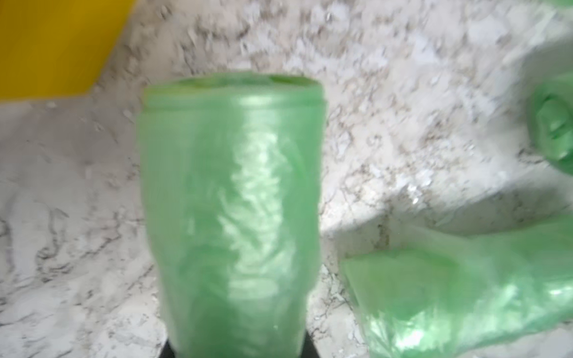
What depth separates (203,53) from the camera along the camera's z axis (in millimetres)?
140

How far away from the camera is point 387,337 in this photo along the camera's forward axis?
0.140 m

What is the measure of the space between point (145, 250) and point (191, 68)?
8.5 cm

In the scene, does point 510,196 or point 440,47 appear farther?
point 510,196

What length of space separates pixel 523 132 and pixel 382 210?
0.069 metres

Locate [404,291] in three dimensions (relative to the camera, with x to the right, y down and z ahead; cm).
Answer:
(4.3, 3.9, 14.1)

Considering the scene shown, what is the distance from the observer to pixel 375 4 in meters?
0.145

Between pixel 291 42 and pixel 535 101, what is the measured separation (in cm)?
10.2

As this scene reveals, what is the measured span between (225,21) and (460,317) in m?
0.141

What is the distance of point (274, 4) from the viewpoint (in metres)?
0.139

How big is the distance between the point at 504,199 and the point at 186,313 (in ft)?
0.531

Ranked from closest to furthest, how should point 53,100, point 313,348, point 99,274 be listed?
point 313,348 < point 53,100 < point 99,274

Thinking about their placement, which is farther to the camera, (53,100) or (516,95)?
(516,95)

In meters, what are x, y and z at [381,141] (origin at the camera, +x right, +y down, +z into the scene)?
(0.042, -0.017, 0.159)

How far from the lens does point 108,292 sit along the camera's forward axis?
0.160m

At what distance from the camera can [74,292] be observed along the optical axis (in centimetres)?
15.8

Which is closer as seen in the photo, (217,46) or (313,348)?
(313,348)

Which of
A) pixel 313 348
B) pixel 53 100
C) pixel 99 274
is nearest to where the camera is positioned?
pixel 313 348

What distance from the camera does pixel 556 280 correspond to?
0.143m

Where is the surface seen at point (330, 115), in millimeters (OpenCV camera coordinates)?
(19, -27, 153)

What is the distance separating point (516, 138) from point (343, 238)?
87 millimetres

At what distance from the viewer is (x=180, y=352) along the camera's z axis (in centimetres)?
6.5

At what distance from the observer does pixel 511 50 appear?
0.157 m
